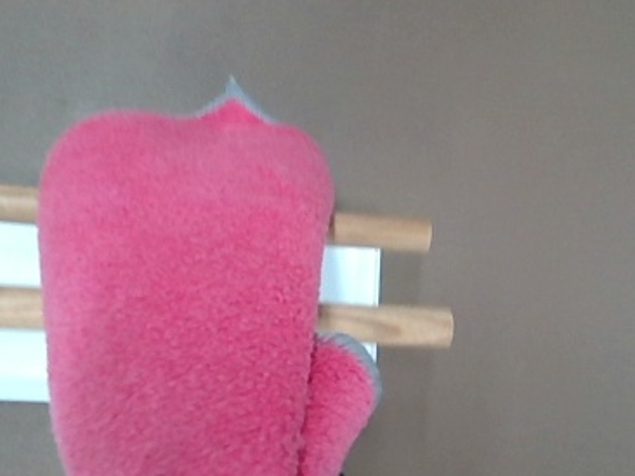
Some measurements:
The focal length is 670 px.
Length of the straight line joining point (505,464) and point (285,40), in cm?
Answer:
26.3cm
Which is more close to camera, point (104,429) or point (556,252)?
Answer:
point (104,429)
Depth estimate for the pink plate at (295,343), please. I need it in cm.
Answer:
There isn't a pink plate in this view.
